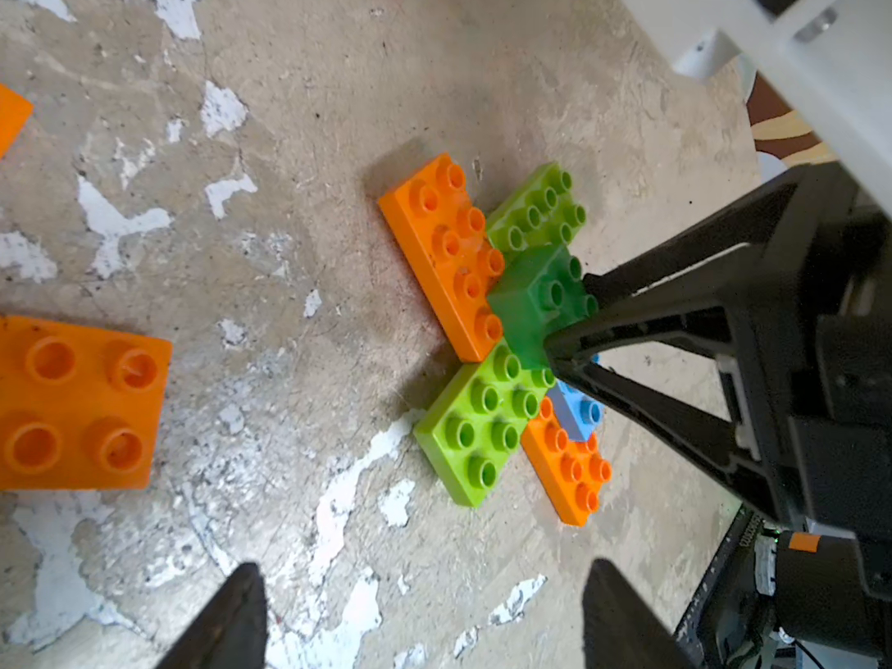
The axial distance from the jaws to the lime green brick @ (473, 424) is 8.1 centimetres.
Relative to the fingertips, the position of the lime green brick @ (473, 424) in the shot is higher.
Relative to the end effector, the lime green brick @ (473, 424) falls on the right.
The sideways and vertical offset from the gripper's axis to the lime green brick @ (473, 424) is 1.4 centimetres right and 3.4 centimetres down.
